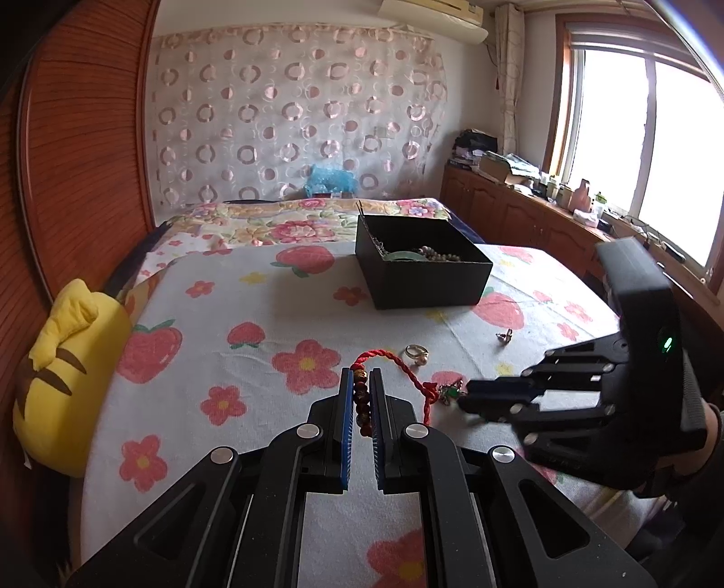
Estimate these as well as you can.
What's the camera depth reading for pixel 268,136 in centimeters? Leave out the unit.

166.7

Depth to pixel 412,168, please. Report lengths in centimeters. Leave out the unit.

206.2

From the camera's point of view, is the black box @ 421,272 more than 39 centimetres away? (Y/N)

N

